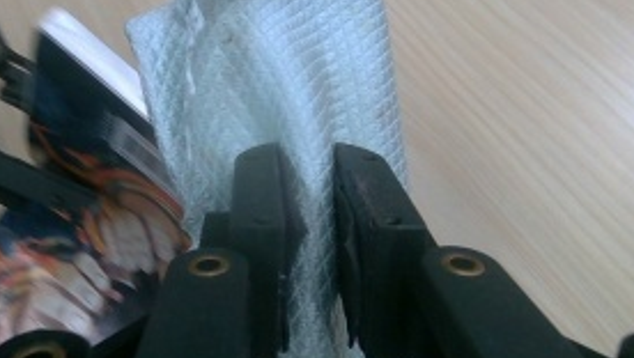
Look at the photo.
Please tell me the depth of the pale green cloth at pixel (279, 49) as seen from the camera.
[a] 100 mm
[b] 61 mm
a
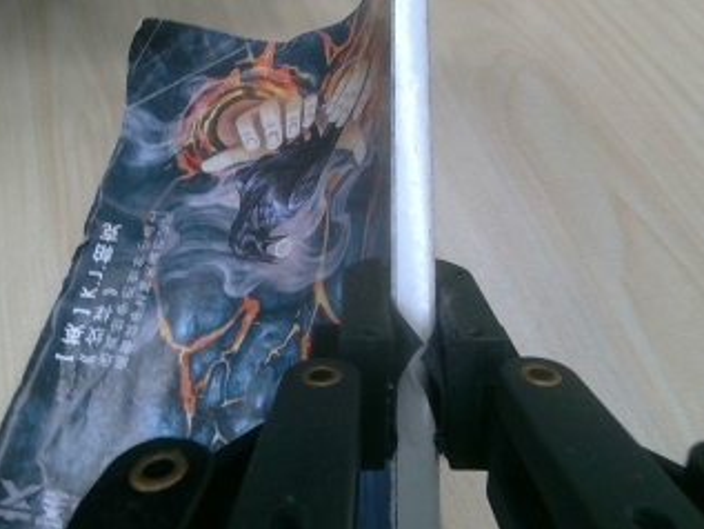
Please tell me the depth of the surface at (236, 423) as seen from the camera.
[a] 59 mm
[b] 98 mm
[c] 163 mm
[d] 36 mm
c
